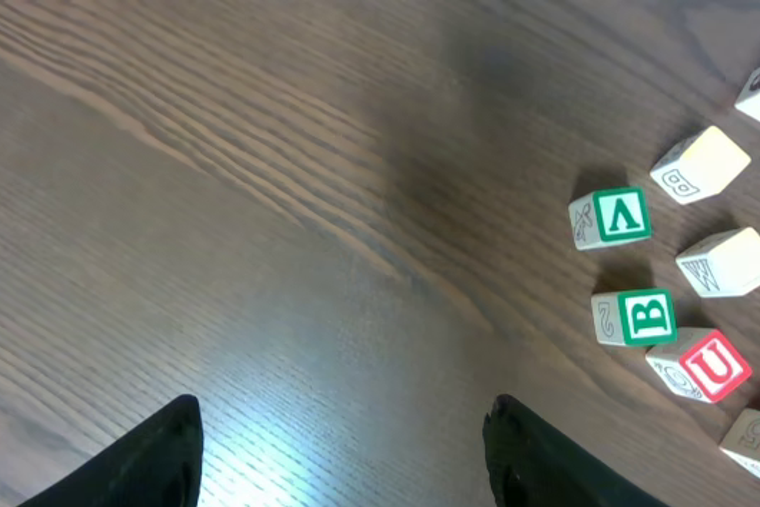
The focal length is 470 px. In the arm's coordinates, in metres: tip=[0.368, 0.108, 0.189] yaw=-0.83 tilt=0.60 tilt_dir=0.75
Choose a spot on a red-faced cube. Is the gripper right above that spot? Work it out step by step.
Red-faced cube: at (700, 365)
Where the gripper would land: (339, 358)
Gap right in the picture: about 0.200 m
Gap up in the picture: about -0.001 m
Picture right, in the arm's axes = (cos(yaw), sin(yaw)) = (cos(-0.83), sin(-0.83)) = (0.675, -0.738)
Picture up, in the arm's axes = (-sin(yaw), cos(yaw)) = (0.738, 0.675)
Move = gap right * picture right + gap up * picture up = 0.200 * (0.675, -0.738) + (-0.001) * (0.738, 0.675) = (0.134, -0.148) m
Goal = tip + move = (0.368, 0.108) + (0.134, -0.148) = (0.502, -0.040) m
Distance to move = sqrt(0.134^2 + (-0.148)^2) = 0.200 m
Lined up (within 0.02 m)? 0.200 >= 0.02, so no
